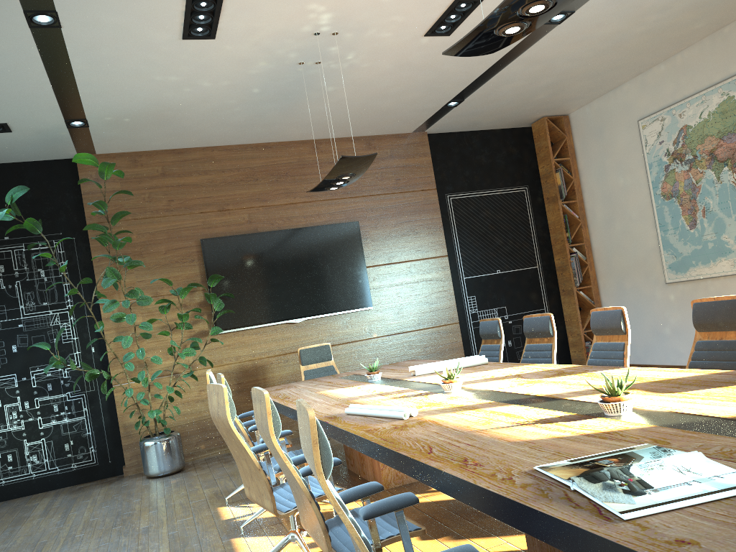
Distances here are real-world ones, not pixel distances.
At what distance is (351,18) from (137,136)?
3.11 metres

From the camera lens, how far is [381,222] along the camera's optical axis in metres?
8.48

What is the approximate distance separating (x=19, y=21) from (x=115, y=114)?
1.96 meters

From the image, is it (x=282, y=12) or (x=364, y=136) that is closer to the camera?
(x=282, y=12)

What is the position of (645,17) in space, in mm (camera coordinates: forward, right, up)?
(6059, 2644, 2739)

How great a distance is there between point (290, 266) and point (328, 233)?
651mm

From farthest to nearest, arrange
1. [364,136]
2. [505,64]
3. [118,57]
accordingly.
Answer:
1. [364,136]
2. [505,64]
3. [118,57]

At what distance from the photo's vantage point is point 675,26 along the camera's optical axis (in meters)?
6.43

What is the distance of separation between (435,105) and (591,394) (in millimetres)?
5404

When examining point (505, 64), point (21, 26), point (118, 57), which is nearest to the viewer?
point (21, 26)

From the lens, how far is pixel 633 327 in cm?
857

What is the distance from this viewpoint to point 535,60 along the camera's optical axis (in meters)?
6.70

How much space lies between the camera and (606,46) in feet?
21.8

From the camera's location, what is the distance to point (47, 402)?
7.14m

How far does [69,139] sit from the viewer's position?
6.77 m

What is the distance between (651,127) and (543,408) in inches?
238

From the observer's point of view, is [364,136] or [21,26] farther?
[364,136]

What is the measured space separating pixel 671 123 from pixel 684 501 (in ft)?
23.2

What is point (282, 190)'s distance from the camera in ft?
26.5

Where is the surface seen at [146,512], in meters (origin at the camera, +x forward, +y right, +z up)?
(5.47, -1.90, -1.77)

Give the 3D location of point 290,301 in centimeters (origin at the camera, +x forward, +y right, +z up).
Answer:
(794, -96, 5)

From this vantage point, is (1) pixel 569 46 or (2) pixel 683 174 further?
(2) pixel 683 174

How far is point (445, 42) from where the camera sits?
5871 mm
